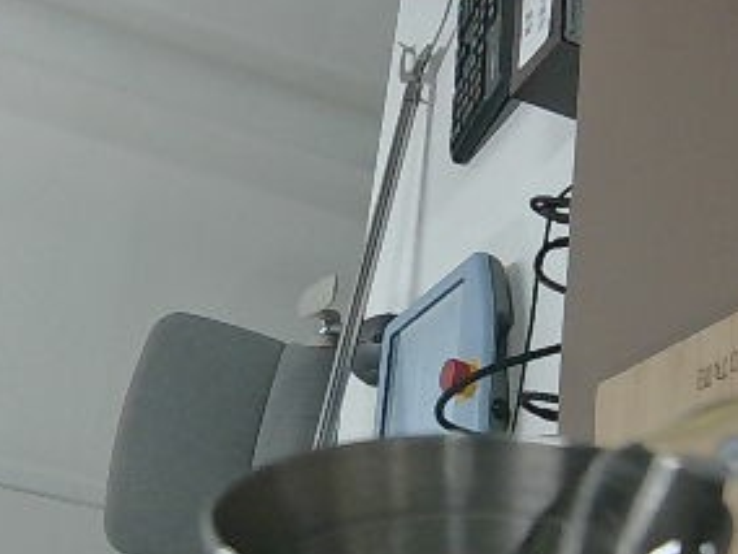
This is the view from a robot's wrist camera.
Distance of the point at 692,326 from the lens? 0.57 m
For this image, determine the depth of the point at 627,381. 0.58 m
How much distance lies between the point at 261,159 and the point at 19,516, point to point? 0.95 m
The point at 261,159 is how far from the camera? 2.77 m
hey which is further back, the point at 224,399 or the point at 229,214 the point at 229,214
